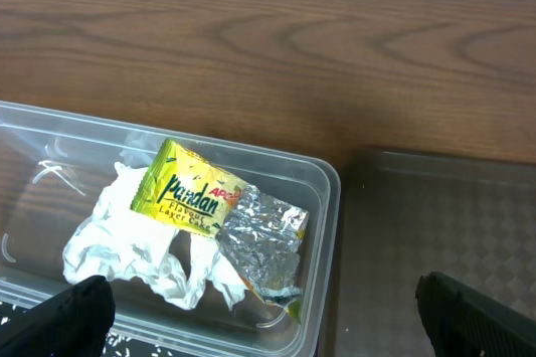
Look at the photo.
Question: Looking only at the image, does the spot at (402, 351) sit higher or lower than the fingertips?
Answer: Lower.

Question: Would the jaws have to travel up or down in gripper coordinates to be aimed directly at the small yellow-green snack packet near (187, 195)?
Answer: Down.

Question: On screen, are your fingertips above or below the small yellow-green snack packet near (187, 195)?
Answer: Below.

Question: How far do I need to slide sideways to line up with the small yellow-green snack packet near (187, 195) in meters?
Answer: Left 0.055 m.

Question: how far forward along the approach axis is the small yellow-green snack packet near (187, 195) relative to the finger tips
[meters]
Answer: 0.139 m.

